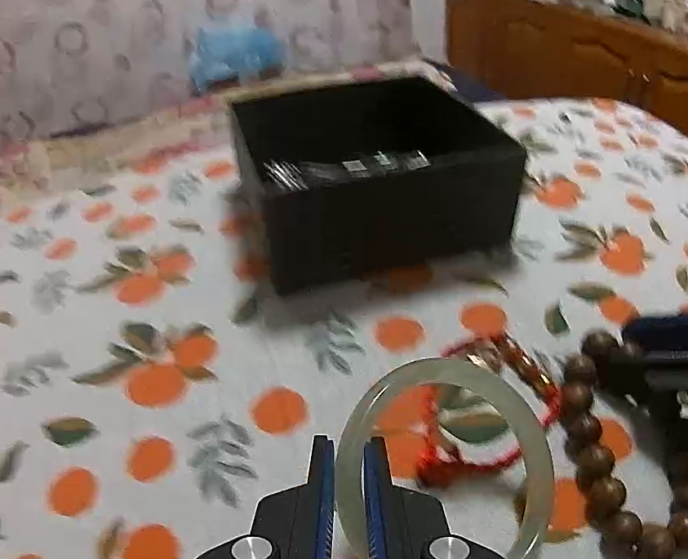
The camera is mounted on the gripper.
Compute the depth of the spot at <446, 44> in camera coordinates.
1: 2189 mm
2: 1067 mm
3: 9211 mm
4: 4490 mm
1
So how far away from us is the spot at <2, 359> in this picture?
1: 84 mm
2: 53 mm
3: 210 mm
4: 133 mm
3
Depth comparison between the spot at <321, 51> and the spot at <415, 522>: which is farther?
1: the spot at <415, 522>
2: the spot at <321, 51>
2
